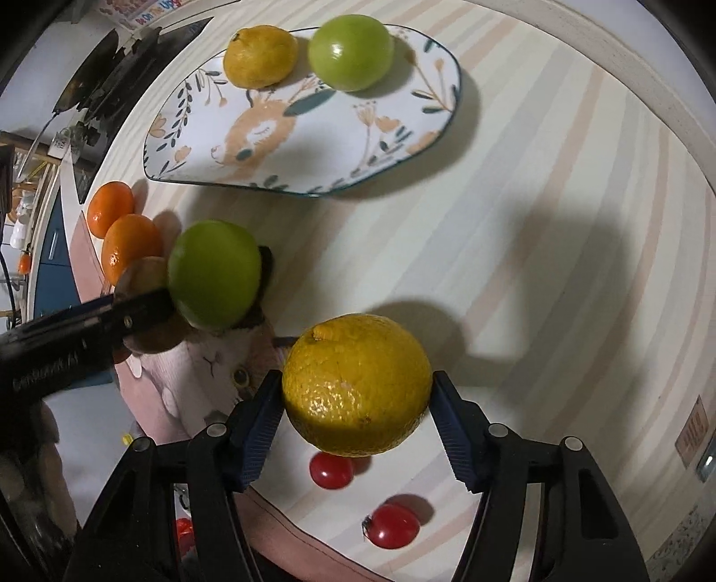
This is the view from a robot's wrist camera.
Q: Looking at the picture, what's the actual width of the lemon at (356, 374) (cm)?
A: 5.5 centimetres
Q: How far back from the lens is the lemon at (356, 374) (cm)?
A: 8.7 centimetres
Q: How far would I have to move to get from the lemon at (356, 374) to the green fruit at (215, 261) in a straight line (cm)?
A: 8.8 centimetres
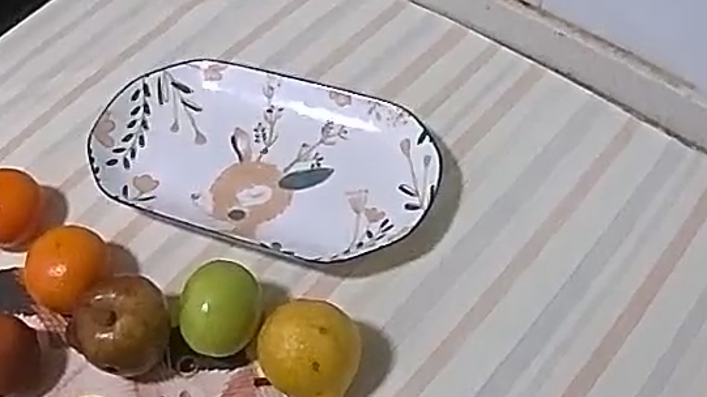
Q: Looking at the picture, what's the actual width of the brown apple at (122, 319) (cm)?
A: 6.4 centimetres
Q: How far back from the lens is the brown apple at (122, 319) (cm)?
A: 49.4 centimetres
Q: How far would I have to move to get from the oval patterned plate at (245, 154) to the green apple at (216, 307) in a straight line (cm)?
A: 16.7 centimetres
